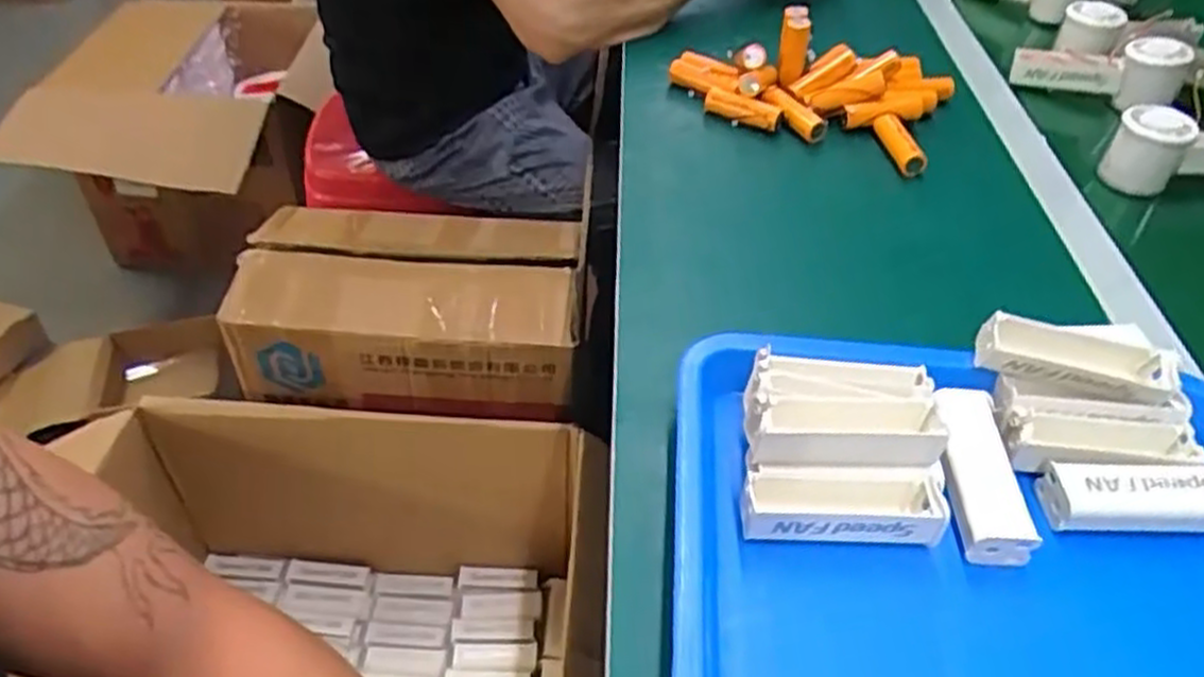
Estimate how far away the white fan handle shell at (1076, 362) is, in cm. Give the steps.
Endpoints: (975, 340), (1178, 370)
Physical size ≈ 12.0 cm
Apparent size = √((1178 − 975)² + (370 − 340)²) = 205 px
Focal length ≈ 830 px
Distance from the camera = focal length × physical size / apparent size = 830 × 12.0 / 205 = 48.6 cm
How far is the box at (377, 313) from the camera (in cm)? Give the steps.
Endpoints: (219, 306), (580, 324)
Physical size ≈ 43.9 cm
Apparent size = √((580 − 219)² + (324 − 306)²) = 361 px
Distance from the camera = focal length × physical size / apparent size = 830 × 43.9 / 361 = 100.9 cm
